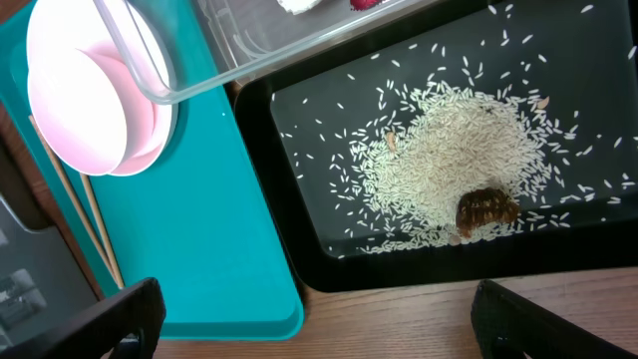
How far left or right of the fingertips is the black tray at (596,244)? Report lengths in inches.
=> Approximately 8 in right.
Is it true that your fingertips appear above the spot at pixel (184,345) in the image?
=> Yes.
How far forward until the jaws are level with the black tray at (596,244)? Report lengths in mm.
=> It's 110 mm.
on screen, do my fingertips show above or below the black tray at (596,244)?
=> The fingertips appear below the black tray at (596,244) in the image.
